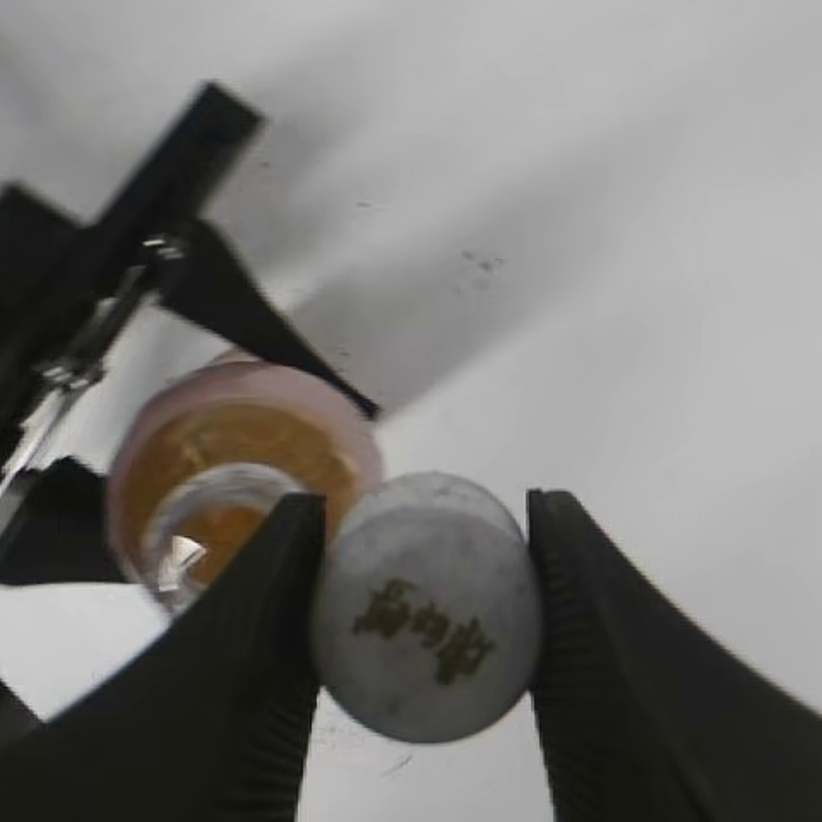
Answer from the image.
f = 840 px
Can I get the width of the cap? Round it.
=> 1 inch
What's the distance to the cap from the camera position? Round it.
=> 4 inches
